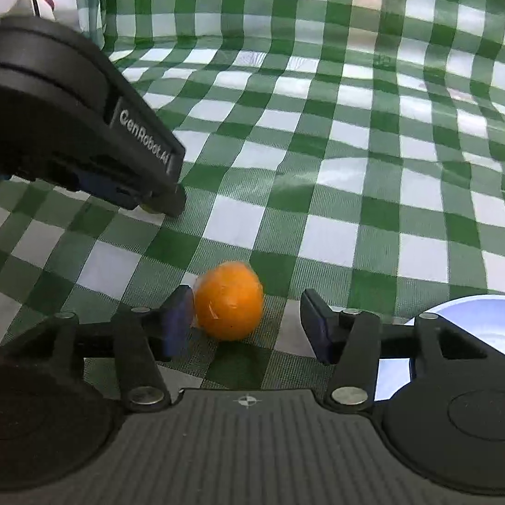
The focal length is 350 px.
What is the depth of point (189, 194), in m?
0.229
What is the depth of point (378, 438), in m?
0.045
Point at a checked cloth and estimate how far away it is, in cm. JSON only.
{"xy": [388, 93], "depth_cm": 30.6}
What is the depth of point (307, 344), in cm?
16.6
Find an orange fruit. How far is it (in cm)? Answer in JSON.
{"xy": [229, 295], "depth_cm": 13.5}
